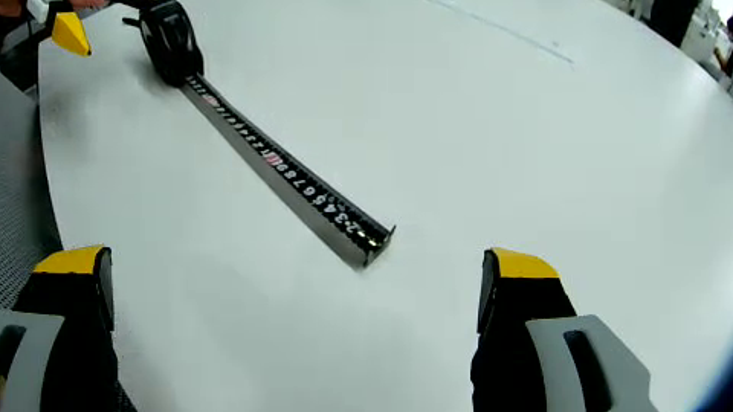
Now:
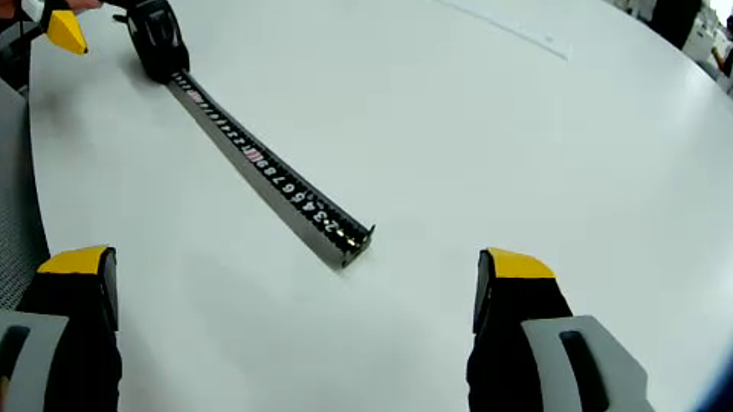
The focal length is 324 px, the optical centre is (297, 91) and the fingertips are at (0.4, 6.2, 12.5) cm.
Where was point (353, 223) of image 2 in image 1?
[374, 224]
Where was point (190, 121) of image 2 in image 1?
[205, 124]
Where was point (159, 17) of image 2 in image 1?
[174, 21]
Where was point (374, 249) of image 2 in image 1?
[394, 249]
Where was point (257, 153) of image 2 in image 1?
[276, 156]
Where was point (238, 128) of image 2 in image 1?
[257, 132]
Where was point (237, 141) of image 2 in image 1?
[256, 144]
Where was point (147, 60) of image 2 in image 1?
[161, 63]
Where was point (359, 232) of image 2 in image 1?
[380, 233]
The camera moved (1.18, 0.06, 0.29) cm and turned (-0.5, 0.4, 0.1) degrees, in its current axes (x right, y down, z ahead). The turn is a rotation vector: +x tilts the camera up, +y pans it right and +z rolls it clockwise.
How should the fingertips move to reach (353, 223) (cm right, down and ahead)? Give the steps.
In image 1: (374, 224)
Lens distortion: too large to triangulate
Depth by eye ≈ 17.7 cm
Right of the camera ≈ 3.3 cm
Down from the camera ≈ 7.7 cm
From the fingertips = (right, down, depth) − fingertips = (3.3, 7.7, 17.7) − (0.4, 6.2, 12.5) = (2.9, 1.5, 5.2) cm
Between the fingers? no
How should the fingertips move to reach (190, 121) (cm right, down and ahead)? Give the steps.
In image 1: (205, 124)
Lens distortion: too large to triangulate
Depth by eye ≈ 27.0 cm
Right of the camera ≈ -9.3 cm
Down from the camera ≈ 2.6 cm
From the fingertips = (right, down, depth) − fingertips = (-9.3, 2.6, 27.0) − (0.4, 6.2, 12.5) = (-9.7, -3.6, 14.5) cm
Between the fingers? no
